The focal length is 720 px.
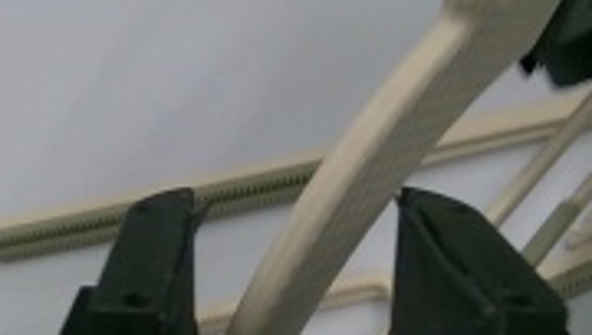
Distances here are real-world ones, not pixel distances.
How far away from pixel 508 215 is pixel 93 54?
209 mm

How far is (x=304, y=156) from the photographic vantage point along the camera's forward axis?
298 millimetres

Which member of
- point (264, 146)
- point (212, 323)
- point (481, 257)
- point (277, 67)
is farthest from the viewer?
point (277, 67)

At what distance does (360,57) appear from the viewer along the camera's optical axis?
1.092 ft

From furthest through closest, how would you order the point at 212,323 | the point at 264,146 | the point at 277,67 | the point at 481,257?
the point at 277,67 > the point at 264,146 > the point at 212,323 > the point at 481,257

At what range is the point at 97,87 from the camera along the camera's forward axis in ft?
1.10

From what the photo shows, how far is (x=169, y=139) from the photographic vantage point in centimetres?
31.1

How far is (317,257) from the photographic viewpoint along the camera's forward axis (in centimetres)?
8.9

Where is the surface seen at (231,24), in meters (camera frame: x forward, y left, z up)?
(0.356, 0.033, 0.070)

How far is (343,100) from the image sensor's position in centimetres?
31.8

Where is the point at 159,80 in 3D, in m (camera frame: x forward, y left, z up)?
(0.334, 0.065, 0.041)

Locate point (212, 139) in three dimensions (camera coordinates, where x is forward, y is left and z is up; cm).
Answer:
(30.9, 3.7, 1.2)

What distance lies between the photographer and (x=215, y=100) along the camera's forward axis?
32.4cm

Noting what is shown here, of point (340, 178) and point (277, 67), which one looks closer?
point (340, 178)

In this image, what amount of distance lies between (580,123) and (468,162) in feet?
0.15

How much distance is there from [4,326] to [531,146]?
21.7 centimetres

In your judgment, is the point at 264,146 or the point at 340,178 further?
the point at 264,146

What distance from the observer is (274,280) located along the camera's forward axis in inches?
3.41

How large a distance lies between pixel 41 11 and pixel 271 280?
332 millimetres

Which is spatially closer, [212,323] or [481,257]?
[481,257]

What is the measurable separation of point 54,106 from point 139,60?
4.7 centimetres

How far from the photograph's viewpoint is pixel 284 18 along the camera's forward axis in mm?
355

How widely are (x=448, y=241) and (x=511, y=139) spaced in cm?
21.6
